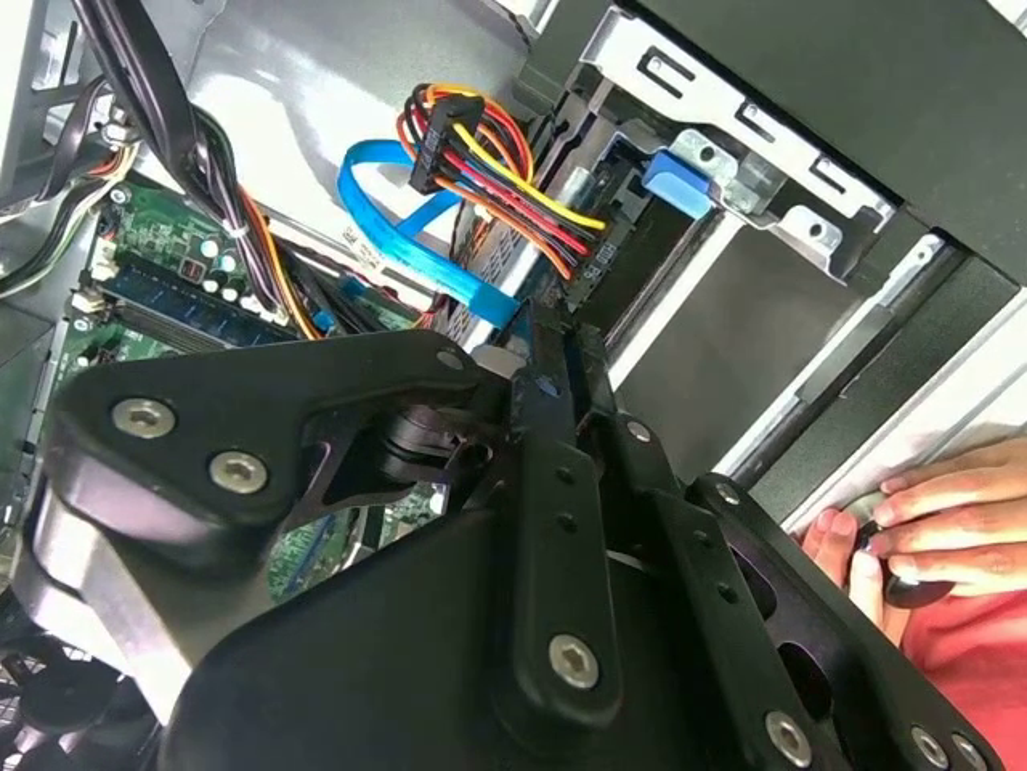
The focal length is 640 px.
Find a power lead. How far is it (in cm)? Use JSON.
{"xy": [466, 111], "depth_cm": 15.3}
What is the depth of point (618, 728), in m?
0.07
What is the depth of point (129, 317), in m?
0.31
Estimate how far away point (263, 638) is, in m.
0.06
